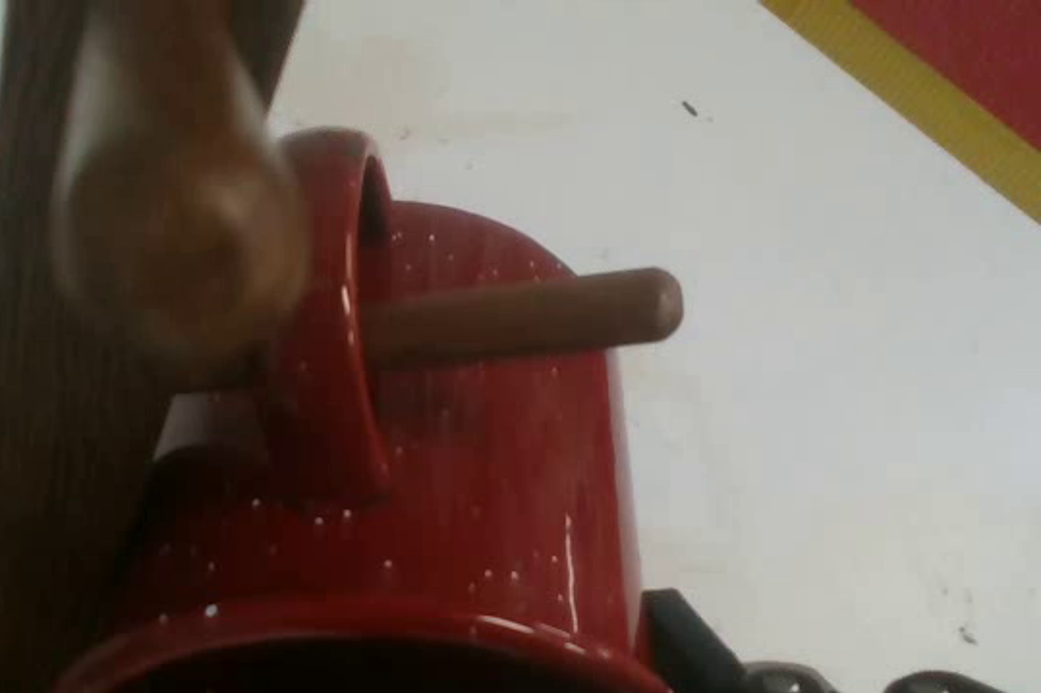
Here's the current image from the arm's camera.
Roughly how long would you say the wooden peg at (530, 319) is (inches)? 1.5 in
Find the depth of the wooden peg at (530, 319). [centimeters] 13.8 cm
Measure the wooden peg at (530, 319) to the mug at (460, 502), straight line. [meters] 0.024 m
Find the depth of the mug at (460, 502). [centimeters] 14.1 cm
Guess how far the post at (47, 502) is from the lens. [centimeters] 15.9 cm
